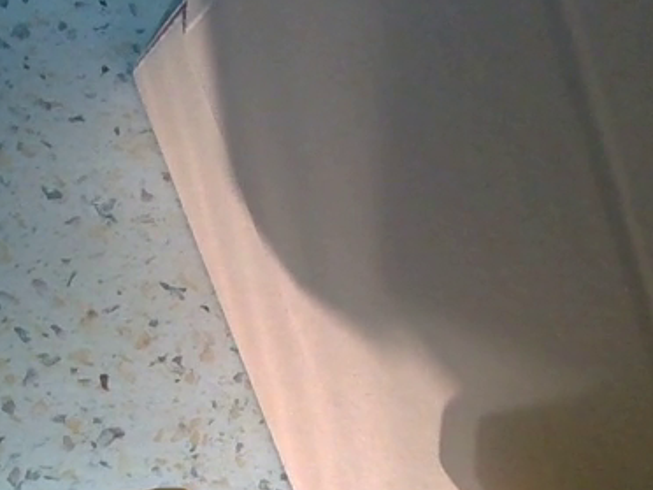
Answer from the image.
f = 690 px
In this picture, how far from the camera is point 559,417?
roughly 3.1 inches

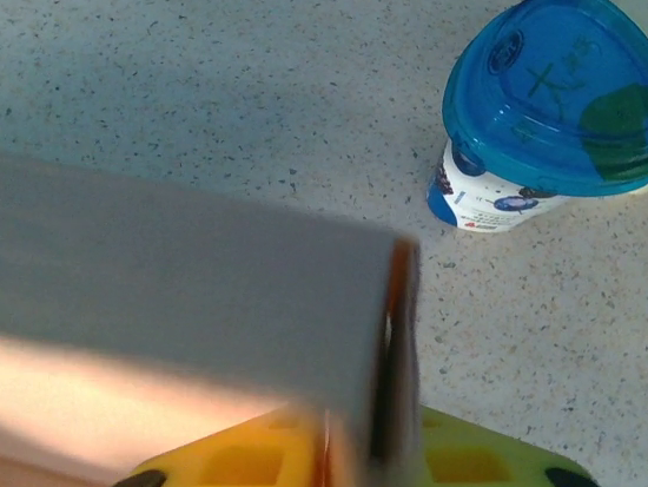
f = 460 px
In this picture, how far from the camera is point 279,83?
roughly 11.8 inches

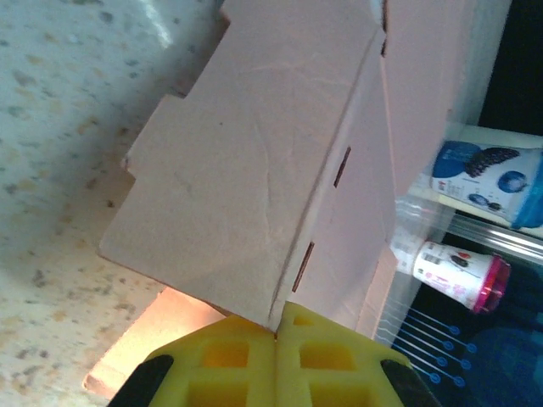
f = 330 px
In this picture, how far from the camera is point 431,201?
roughly 17.5 inches

